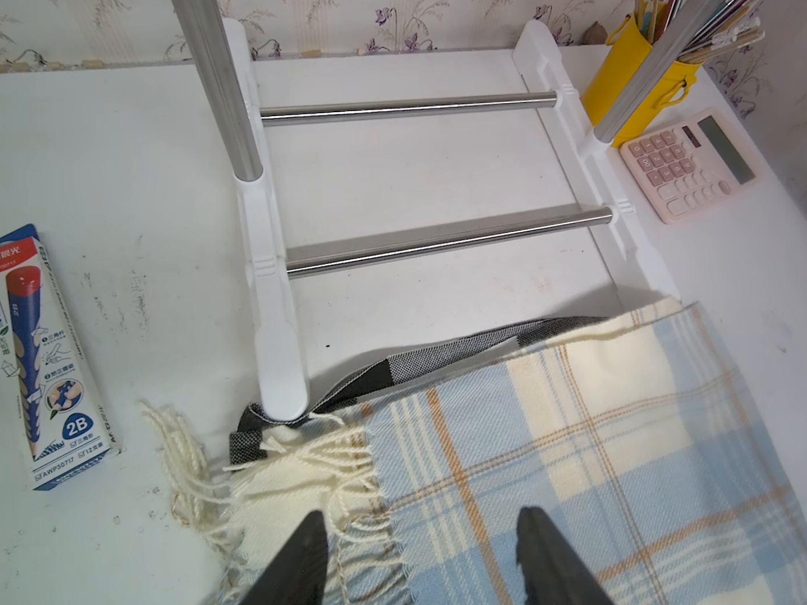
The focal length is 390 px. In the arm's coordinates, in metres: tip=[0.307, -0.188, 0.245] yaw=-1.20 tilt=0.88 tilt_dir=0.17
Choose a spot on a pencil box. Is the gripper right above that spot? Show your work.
Pencil box: pixel (42, 367)
Where the gripper would land: (361, 491)
Gap right in the picture ≈ -0.234 m
Gap up in the picture ≈ 0.078 m
Picture right, in the arm's axes = (cos(yaw), sin(yaw)) = (cos(-1.20), sin(-1.20)) = (0.362, -0.932)
Picture up, in the arm's axes = (-sin(yaw), cos(yaw)) = (0.932, 0.362)
Move = gap right × picture right + gap up × picture up = -0.234 × (0.362, -0.932) + 0.078 × (0.932, 0.362) = (-0.012, 0.246) m
New position = tip + move = (0.307, -0.188) + (-0.012, 0.246) = (0.295, 0.058) m
Distance to move = √((-0.012)² + 0.246²) = 0.246 m
Lined up (within 0.02 m)? 0.246 ≥ 0.02, so no
